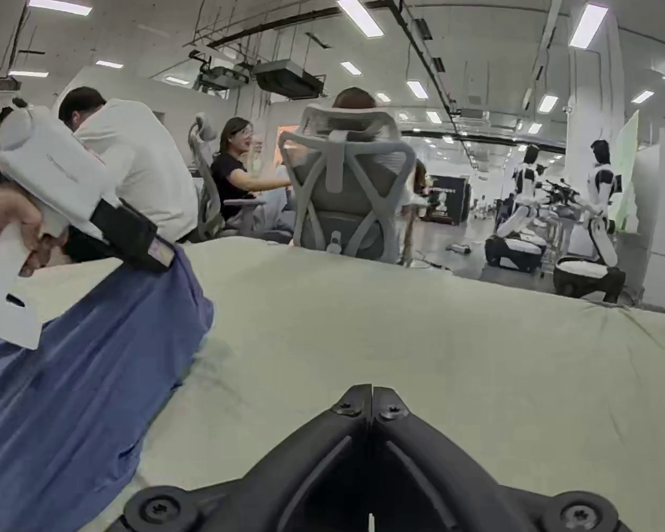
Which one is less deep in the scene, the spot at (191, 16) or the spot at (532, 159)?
spot at (532, 159)
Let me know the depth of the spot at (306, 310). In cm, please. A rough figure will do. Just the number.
62
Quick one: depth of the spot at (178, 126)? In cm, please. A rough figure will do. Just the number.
621
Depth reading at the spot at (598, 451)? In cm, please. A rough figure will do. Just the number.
21
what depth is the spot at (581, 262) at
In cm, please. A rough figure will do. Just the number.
212
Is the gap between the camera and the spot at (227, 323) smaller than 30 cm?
nope
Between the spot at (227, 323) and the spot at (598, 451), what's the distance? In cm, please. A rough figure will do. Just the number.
60
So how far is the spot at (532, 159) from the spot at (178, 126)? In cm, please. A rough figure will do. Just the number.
721
